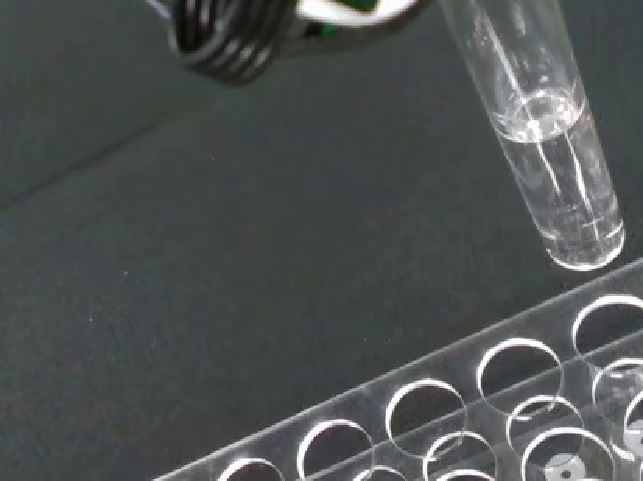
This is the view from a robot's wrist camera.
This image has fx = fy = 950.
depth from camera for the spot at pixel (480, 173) About 35.2cm.
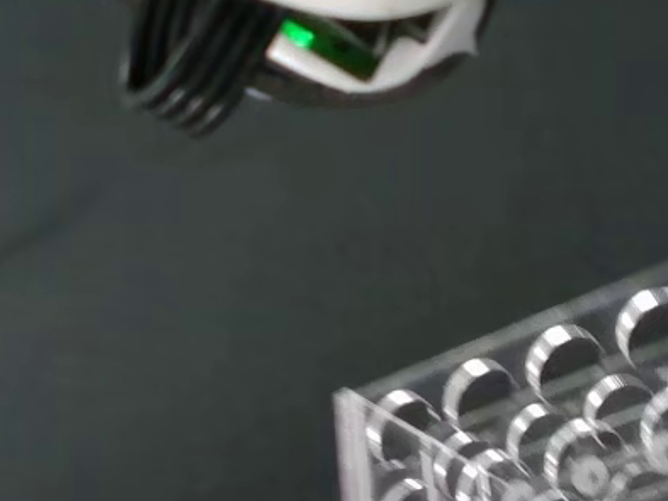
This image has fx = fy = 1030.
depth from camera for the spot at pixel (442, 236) About 38.8cm.
